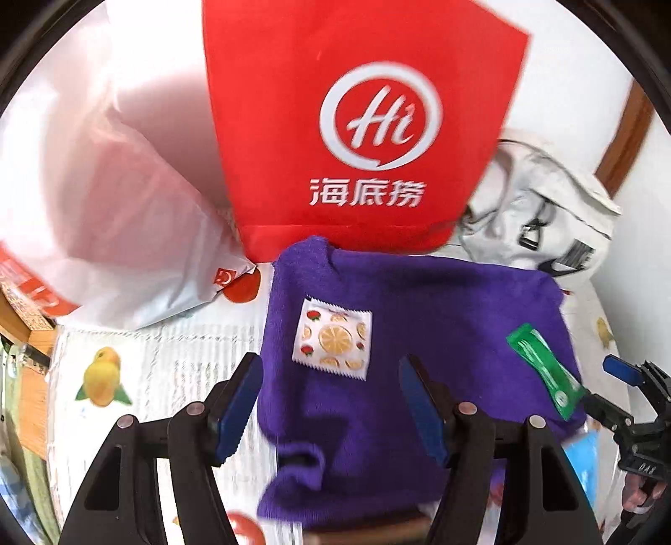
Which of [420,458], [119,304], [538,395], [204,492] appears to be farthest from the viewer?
[538,395]

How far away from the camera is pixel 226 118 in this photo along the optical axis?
129 millimetres

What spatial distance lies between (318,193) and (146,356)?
0.216 metres

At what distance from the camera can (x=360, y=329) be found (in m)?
0.227

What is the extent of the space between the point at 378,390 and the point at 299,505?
11.3 cm

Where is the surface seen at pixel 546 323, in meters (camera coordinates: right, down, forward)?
(0.266, 0.040, 0.236)

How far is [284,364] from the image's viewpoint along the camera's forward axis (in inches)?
7.13

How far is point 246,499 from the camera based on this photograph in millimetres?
144

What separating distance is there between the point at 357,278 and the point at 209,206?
0.493 feet

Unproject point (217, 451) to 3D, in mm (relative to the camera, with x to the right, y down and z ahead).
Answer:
(-34, 48, 61)

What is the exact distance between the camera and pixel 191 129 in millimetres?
203

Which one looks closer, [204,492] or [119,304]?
[204,492]

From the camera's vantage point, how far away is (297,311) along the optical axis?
8.43 inches

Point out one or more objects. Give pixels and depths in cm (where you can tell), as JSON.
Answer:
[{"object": "fruit sachet", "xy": [334, 338], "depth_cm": 21.3}, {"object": "white plastic bag", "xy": [109, 201]}, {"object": "towel", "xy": [440, 310], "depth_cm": 24.7}, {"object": "red bag", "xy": [369, 126], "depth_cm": 14.7}, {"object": "grey Nike bag", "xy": [541, 218], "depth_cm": 21.2}]

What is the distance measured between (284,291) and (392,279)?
4.12 inches

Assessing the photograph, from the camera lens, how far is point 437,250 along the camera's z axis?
30.0 centimetres

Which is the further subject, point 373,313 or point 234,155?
point 373,313

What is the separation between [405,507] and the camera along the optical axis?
12.0 centimetres
